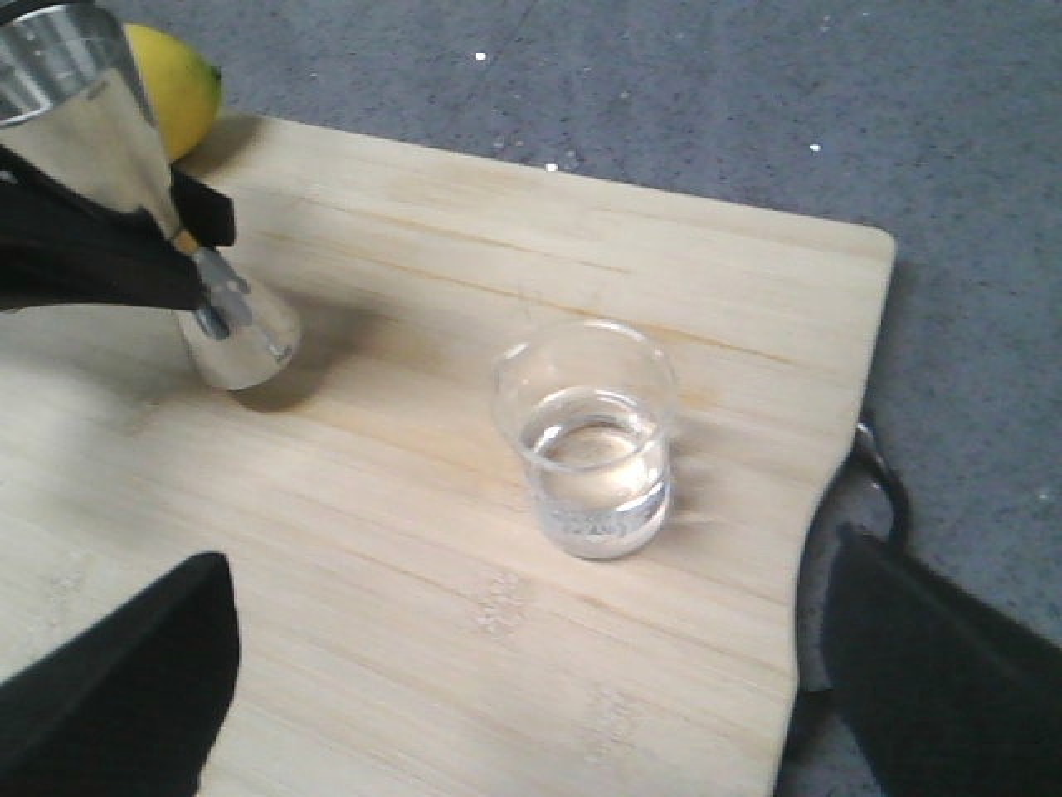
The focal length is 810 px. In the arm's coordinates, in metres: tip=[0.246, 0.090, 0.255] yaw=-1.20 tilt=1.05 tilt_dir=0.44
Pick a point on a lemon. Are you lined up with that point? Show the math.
Lemon: at (183, 83)
Spot straight below the gripper: (608, 794)
Error right in the picture ≈ -0.154 m
Error up in the picture ≈ 0.274 m
Picture right, in the arm's axes = (cos(yaw), sin(yaw)) = (cos(-1.20), sin(-1.20)) = (0.362, -0.932)
Picture up, in the arm's axes = (-sin(yaw), cos(yaw)) = (0.932, 0.362)
Move = error right * picture right + error up * picture up = -0.154 * (0.362, -0.932) + 0.274 * (0.932, 0.362) = (0.200, 0.243) m
Goal = tip + move = (0.246, 0.090) + (0.200, 0.243) = (0.446, 0.333) m
Length of the move = sqrt(0.200^2 + 0.243^2) = 0.315 m
Lined up (within 0.02 m)? 0.315 >= 0.02, so no
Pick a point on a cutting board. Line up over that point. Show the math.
Cutting board: at (433, 651)
Spot straight below the gripper: (608, 794)
Error right in the picture ≈ -0.047 m
Error up in the picture ≈ 0.039 m
Picture right, in the arm's axes = (cos(yaw), sin(yaw)) = (cos(-1.20), sin(-1.20)) = (0.362, -0.932)
Picture up, in the arm's axes = (-sin(yaw), cos(yaw)) = (0.932, 0.362)
Move = error right * picture right + error up * picture up = -0.047 * (0.362, -0.932) + 0.039 * (0.932, 0.362) = (0.019, 0.058) m
Goal = tip + move = (0.246, 0.090) + (0.019, 0.058) = (0.265, 0.148) m
Length of the move = sqrt(0.019^2 + 0.058^2) = 0.061 m
Lined up before moving (within 0.02 m)? 0.061 >= 0.02, so no
